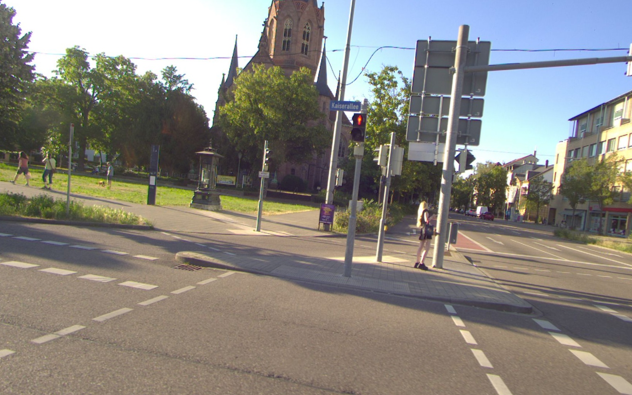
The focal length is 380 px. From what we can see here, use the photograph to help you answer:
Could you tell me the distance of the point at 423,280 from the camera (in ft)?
27.3

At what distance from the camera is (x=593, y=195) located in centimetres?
5617

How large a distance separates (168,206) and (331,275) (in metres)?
13.8

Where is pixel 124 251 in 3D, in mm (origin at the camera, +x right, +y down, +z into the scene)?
(-4031, 1109, 8036)

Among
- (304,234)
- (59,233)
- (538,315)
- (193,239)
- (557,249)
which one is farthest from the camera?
(557,249)

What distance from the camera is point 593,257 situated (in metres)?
18.7

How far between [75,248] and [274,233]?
8.41 meters

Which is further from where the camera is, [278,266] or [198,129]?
[198,129]

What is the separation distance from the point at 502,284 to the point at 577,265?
796 centimetres

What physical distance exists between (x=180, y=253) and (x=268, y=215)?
44.8ft

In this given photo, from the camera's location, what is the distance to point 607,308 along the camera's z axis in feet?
24.6

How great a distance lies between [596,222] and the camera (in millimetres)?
58470

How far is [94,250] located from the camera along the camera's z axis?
785cm

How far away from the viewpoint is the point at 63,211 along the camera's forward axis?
12032 millimetres

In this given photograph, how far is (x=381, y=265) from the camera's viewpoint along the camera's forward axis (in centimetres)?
991

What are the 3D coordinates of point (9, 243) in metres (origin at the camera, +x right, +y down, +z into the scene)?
(-6.05, 0.88, 7.59)

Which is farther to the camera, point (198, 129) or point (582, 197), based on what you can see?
point (582, 197)

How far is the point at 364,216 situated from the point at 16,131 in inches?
2405

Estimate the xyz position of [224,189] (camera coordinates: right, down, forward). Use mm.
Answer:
(-11207, -899, 46841)

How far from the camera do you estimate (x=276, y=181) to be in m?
62.3

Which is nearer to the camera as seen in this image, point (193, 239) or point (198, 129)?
point (193, 239)

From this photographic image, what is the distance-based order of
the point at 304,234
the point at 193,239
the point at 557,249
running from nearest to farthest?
the point at 193,239 < the point at 304,234 < the point at 557,249

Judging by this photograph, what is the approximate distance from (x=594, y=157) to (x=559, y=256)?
182 feet
